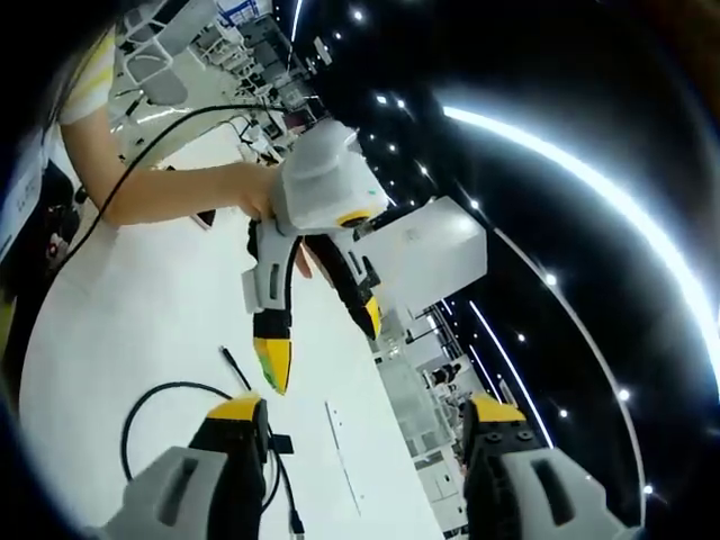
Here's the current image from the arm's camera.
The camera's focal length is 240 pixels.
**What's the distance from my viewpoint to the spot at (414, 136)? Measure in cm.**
370.9 cm

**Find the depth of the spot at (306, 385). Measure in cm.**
51.4 cm

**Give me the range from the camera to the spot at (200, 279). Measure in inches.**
13.8 in

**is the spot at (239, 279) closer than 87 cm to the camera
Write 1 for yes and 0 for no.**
1

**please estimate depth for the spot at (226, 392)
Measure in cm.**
28.9 cm

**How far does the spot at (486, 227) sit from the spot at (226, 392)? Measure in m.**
3.833 m

